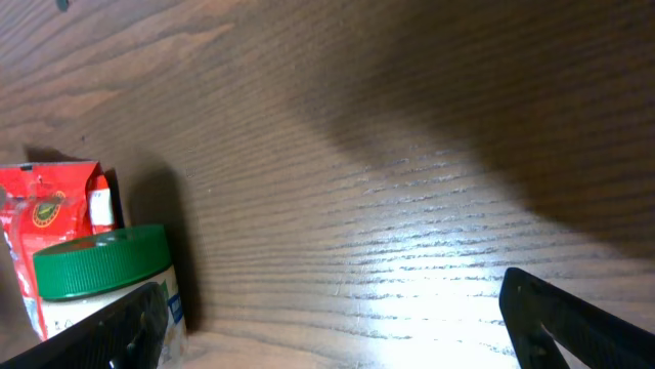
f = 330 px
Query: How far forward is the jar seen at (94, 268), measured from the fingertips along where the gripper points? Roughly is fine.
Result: Around 0.06 meters forward.
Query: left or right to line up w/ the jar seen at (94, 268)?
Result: Left!
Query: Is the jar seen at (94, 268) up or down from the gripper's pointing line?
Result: Shift down.
